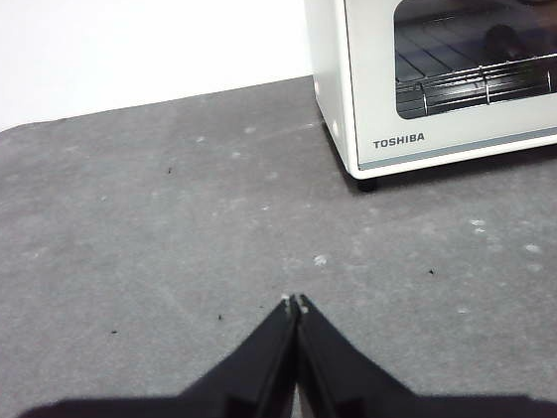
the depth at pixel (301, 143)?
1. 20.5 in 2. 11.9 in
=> 1
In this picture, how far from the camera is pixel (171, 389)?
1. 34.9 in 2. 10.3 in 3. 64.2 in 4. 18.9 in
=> 2
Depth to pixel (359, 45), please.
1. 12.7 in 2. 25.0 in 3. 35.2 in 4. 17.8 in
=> 1
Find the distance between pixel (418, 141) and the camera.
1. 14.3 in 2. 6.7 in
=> 1
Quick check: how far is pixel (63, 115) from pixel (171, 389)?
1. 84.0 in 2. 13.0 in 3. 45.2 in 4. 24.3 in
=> 4
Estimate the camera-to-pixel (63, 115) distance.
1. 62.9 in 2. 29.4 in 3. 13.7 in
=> 2
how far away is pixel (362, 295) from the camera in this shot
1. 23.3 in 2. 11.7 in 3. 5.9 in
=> 2
